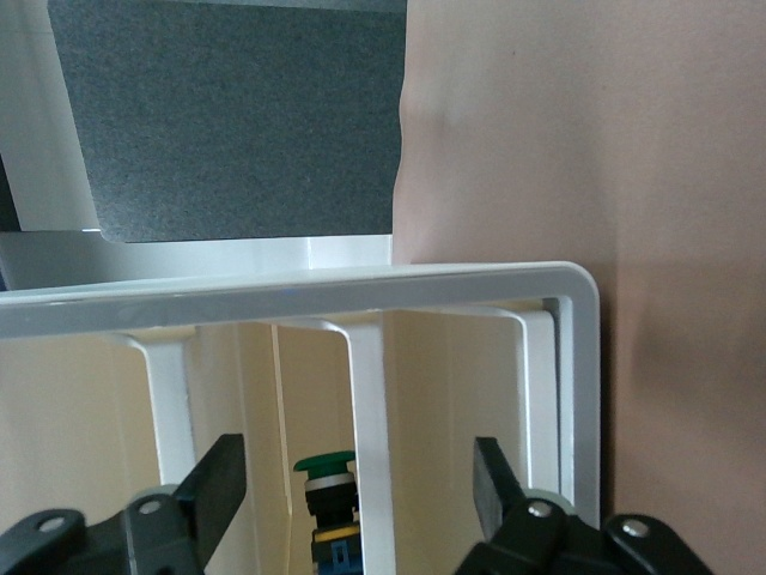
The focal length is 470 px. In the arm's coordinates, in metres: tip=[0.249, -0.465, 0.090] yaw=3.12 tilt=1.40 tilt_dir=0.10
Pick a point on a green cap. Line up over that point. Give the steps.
Green cap: at (330, 464)
Where the gripper would land: (556, 444)
Gap right in the image ~ -0.088 m
Gap up in the image ~ -0.053 m
Image right, in the arm's axes = (cos(yaw), sin(yaw)) = (cos(3.12), sin(3.12)) = (-1.000, 0.022)
Image up, in the arm's axes = (-sin(yaw), cos(yaw)) = (-0.022, -1.000)
Move = gap right * image right + gap up * image up = -0.088 * (-1.000, 0.022) + (-0.053) * (-0.022, -1.000) = (0.089, 0.051) m
Goal = tip + move = (0.249, -0.465) + (0.089, 0.051) = (0.338, -0.414) m
Distance to move = sqrt(0.089**2 + 0.051**2) = 0.103 m
Already lined up (within 0.02 m)? 0.103 >= 0.02, so no
